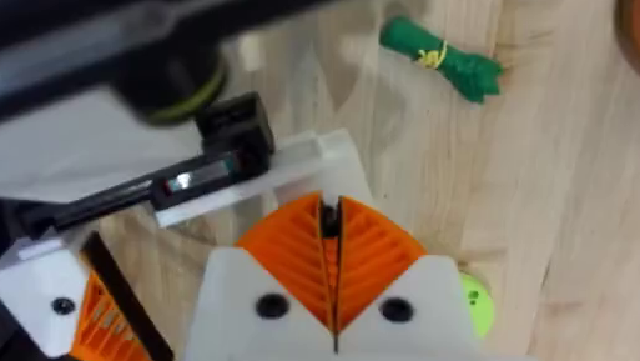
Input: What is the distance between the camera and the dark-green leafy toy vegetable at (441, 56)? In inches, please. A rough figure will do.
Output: About 13 in.
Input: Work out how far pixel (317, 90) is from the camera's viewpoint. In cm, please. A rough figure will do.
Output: Its depth is about 36 cm.
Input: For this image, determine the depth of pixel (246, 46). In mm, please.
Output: Roughly 347 mm from the viewpoint.
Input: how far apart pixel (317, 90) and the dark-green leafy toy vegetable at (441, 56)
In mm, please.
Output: About 96 mm apart.
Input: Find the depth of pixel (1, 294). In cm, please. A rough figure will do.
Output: 20 cm, roughly.
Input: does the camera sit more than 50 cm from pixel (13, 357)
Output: no
